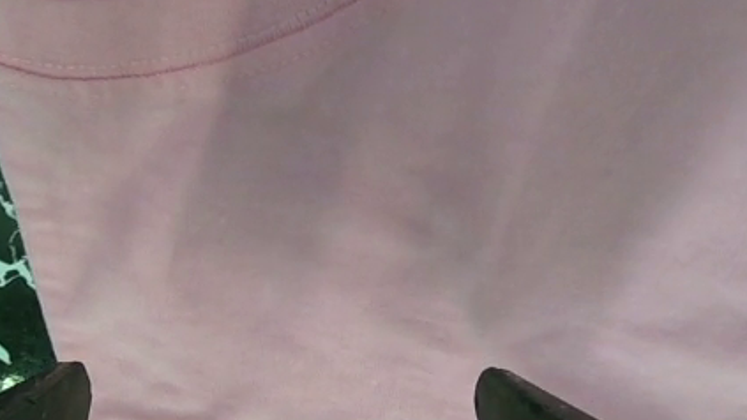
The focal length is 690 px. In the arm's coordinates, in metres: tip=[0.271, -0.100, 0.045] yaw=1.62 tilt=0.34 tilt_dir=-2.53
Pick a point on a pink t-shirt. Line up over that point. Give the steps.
Pink t-shirt: pixel (518, 119)
Going straight down, the gripper lands at: (310, 295)
Error right in the picture ≈ 0.044 m
Error up in the picture ≈ 0.050 m
Picture right, in the arm's axes = (cos(yaw), sin(yaw)) = (cos(1.62), sin(1.62)) = (-0.049, 0.999)
Picture up, in the arm's axes = (-sin(yaw), cos(yaw)) = (-0.999, -0.049)
Move = error right × picture right + error up × picture up = 0.044 × (-0.049, 0.999) + 0.050 × (-0.999, -0.049) = (-0.052, 0.042) m
Target = tip + move = (0.271, -0.100) + (-0.052, 0.042) = (0.219, -0.058) m
Length of the move = √((-0.052)² + 0.042²) = 0.067 m
Lined up already (within 0.02 m)? 0.067 ≥ 0.02, so no
